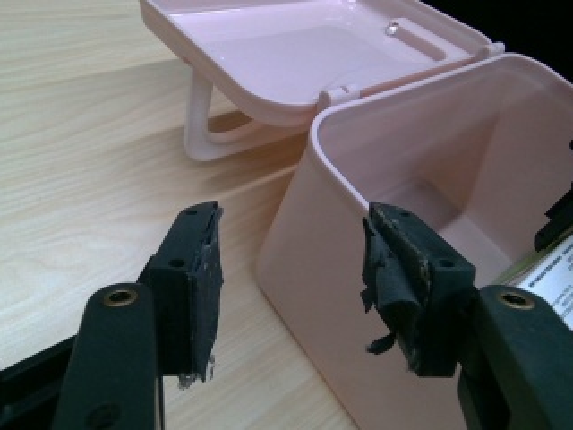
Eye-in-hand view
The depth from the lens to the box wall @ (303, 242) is 19 centimeters.
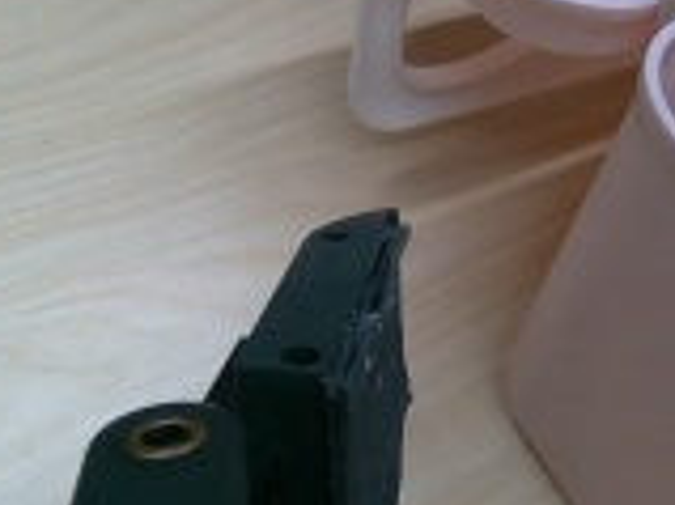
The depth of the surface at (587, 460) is 23 centimeters.
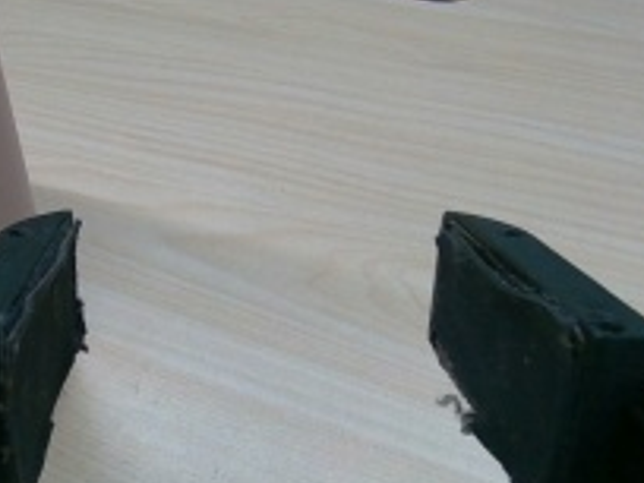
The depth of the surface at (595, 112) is 35 centimeters.
